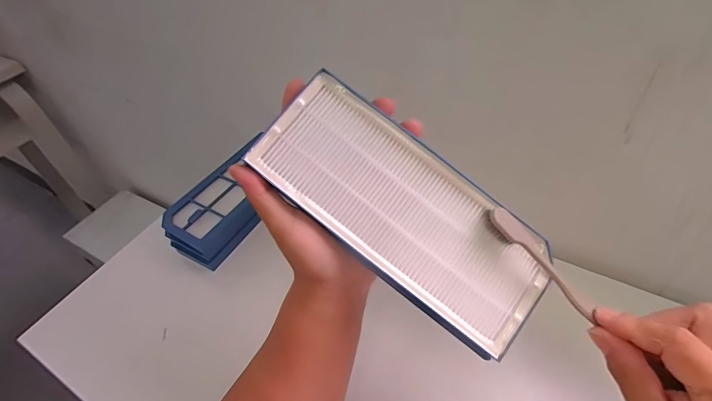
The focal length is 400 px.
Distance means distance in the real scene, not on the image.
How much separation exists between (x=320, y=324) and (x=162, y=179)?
1.08 m

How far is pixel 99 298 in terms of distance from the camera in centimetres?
52.9

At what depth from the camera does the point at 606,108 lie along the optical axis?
13.99 inches

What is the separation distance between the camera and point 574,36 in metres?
0.33

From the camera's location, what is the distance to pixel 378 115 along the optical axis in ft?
0.89

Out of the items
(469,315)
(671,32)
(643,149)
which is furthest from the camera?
(643,149)

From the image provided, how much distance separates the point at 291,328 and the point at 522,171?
299mm

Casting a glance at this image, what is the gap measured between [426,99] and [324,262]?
0.25m

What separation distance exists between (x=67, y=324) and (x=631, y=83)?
0.67 metres

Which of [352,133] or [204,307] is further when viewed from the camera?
[204,307]

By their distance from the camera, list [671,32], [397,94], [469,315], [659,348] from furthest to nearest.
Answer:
[397,94]
[671,32]
[469,315]
[659,348]

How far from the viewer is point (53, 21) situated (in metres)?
0.82

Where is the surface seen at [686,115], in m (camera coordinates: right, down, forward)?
(0.272, -0.070, 0.328)

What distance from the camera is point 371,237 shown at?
260mm

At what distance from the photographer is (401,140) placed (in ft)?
0.88

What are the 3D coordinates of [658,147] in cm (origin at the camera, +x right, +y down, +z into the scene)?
(26.9, -4.7, 35.5)

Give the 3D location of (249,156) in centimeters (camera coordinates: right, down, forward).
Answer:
(-6.8, -2.8, 25.4)

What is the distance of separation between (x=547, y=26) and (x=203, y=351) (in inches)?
24.65

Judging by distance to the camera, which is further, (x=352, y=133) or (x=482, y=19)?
(x=482, y=19)

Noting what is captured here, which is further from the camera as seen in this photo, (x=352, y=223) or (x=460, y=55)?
(x=460, y=55)

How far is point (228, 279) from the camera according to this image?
63.8 centimetres

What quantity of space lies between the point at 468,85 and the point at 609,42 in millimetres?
125

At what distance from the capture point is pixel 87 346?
1.728ft
